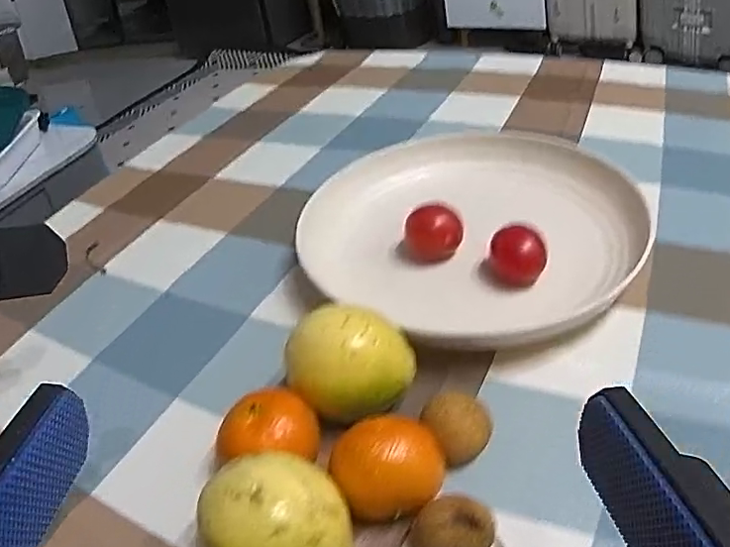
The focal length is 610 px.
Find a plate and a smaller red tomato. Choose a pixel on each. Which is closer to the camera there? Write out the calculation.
Plate: at (577, 198), depth ≈ 35.5 cm
Smaller red tomato: at (516, 257), depth ≈ 29.1 cm
Compare the depths: 29.1 < 35.5
Closer: smaller red tomato
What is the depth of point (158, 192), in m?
0.471
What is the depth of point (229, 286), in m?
0.350
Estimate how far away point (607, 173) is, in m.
0.340
